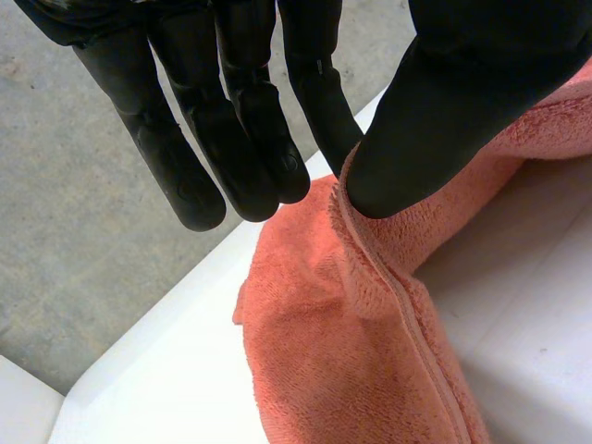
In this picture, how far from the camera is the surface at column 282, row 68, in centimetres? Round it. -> 69 centimetres.
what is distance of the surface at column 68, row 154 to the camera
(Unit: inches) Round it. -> 22 inches.
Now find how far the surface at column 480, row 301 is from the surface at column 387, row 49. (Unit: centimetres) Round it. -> 71 centimetres.
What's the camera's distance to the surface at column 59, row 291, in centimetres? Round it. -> 59 centimetres.
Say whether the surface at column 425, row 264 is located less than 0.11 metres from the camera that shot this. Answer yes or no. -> No.
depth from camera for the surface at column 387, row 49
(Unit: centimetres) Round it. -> 77 centimetres.
